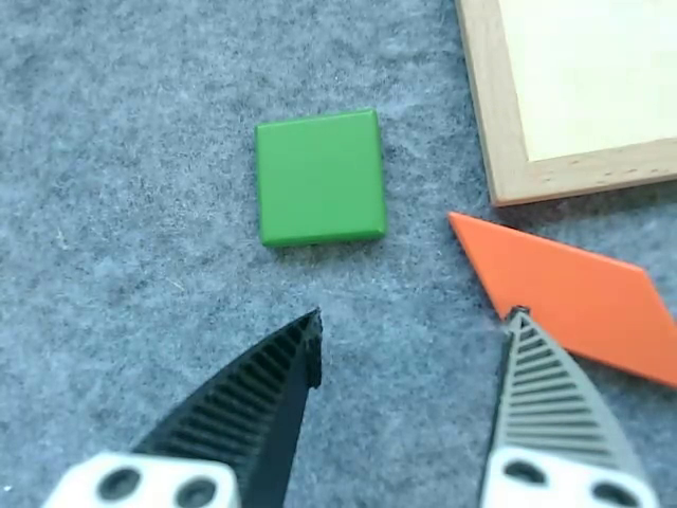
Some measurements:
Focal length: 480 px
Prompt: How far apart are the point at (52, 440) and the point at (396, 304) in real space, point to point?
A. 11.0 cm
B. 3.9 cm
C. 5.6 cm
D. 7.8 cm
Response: A. 11.0 cm

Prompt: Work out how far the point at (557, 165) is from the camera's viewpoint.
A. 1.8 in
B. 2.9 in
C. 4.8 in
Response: C. 4.8 in

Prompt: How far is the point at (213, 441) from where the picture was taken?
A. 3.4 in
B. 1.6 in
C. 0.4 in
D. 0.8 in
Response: A. 3.4 in

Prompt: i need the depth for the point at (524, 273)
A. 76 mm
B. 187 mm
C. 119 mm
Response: C. 119 mm

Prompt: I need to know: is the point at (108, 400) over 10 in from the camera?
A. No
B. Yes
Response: A. No

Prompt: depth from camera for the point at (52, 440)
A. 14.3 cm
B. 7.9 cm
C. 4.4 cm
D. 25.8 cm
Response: A. 14.3 cm

